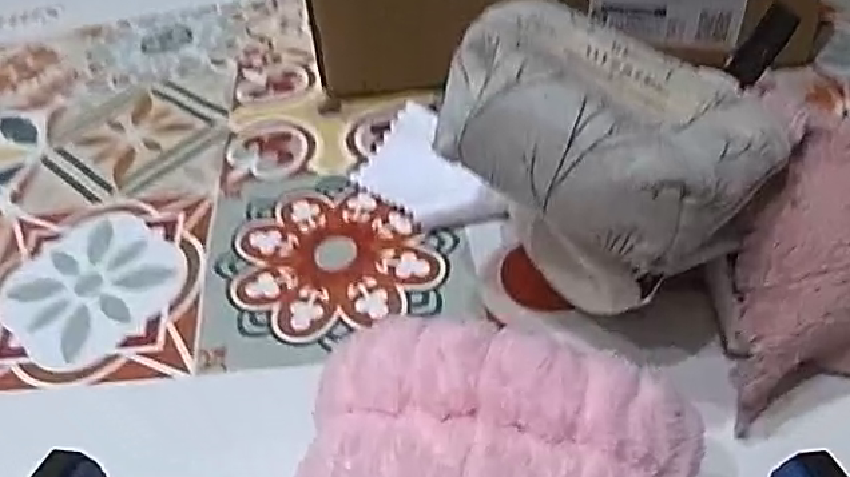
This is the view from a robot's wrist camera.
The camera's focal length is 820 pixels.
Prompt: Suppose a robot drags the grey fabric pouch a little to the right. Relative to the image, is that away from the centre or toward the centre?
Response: away from the centre

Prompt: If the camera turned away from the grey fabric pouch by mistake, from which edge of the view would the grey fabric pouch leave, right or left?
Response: right

